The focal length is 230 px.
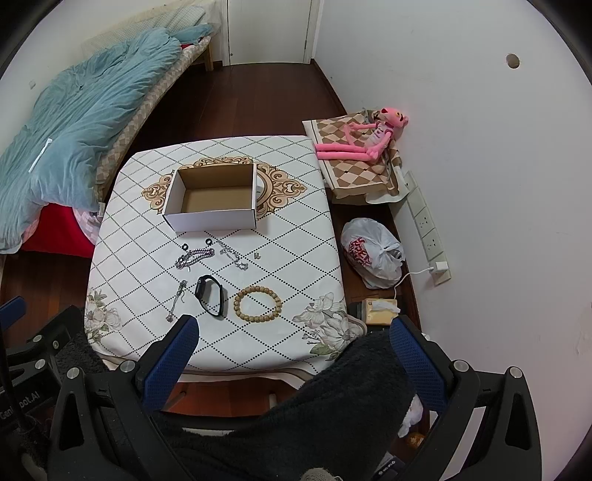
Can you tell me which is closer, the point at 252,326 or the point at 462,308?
the point at 252,326

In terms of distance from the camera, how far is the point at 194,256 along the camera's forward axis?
16.89 inches

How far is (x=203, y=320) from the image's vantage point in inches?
14.90

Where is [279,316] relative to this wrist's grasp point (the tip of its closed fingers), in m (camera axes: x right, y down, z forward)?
(-0.028, 0.079, 0.267)

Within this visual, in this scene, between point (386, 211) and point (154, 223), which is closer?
point (154, 223)

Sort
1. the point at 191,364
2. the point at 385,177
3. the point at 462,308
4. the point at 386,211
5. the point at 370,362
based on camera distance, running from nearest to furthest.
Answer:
the point at 370,362, the point at 191,364, the point at 462,308, the point at 385,177, the point at 386,211

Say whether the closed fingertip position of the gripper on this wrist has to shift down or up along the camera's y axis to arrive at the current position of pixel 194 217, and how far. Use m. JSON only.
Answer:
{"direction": "up", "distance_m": 0.102}

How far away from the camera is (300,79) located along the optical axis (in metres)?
1.676

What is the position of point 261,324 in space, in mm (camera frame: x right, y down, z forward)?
(-58, 128, 388)

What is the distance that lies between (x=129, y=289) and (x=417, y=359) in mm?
501

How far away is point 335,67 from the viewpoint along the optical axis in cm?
132.8

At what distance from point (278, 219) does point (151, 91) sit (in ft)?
3.239

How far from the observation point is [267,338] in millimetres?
378

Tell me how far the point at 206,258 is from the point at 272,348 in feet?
0.699

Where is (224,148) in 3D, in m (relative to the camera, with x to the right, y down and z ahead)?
(-0.190, -0.283, 0.561)

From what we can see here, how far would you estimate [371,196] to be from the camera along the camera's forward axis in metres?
0.852

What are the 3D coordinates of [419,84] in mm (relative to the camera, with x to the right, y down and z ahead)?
(465, -620, 581)

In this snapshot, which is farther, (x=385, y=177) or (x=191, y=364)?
(x=385, y=177)

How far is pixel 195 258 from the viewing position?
1.389ft

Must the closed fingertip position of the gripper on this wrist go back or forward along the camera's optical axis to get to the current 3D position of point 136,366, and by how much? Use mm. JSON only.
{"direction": "back", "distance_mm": 69}

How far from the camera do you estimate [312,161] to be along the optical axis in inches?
22.05

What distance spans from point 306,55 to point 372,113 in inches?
67.75

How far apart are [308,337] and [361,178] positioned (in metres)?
0.693

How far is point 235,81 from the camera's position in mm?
1585

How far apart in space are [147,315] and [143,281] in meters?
0.073

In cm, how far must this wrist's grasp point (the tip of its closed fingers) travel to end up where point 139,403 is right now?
9.7

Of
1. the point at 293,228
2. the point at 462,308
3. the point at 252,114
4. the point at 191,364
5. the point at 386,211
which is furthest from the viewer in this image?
the point at 252,114
